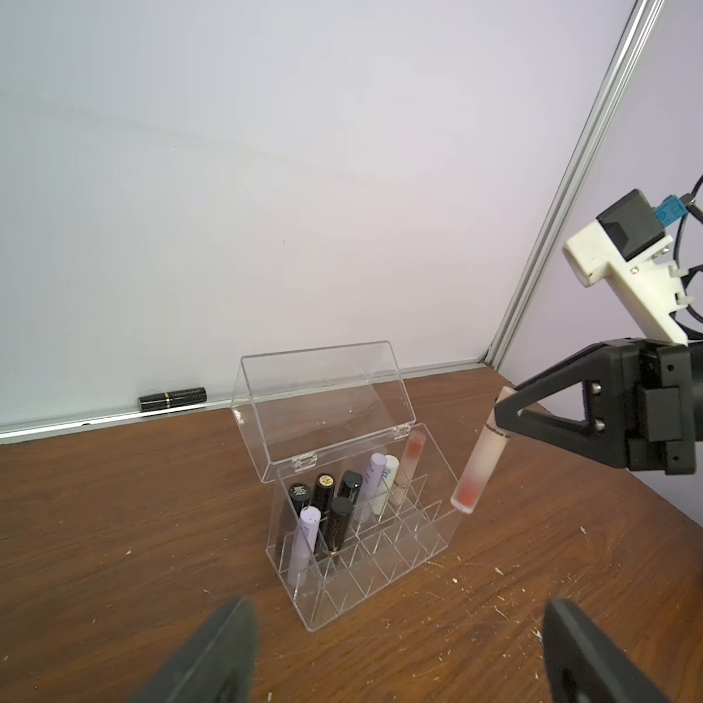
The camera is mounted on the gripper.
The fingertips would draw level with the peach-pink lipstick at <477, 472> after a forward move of 16.5 cm.
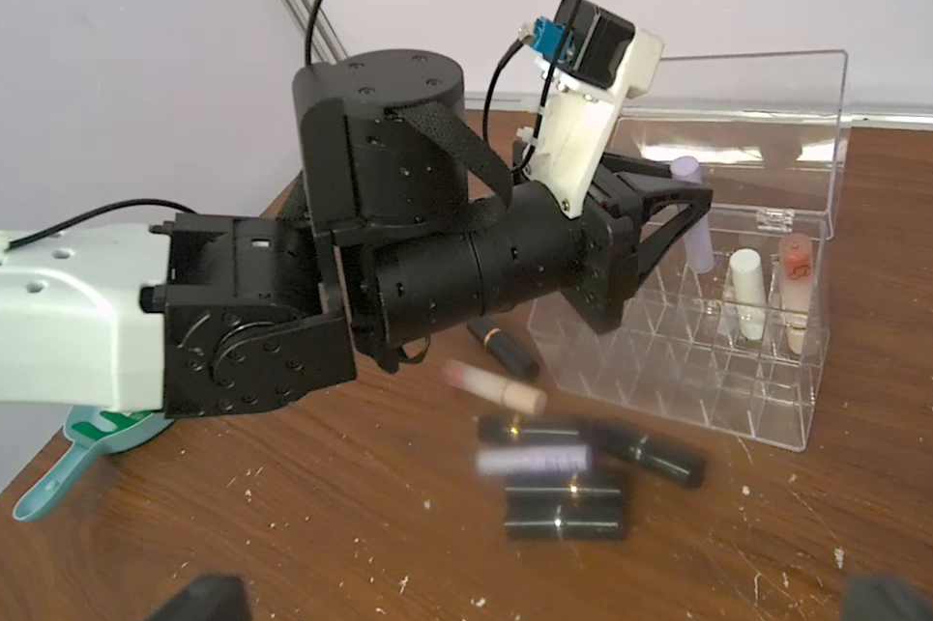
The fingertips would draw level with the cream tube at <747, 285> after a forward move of 29.6 cm.
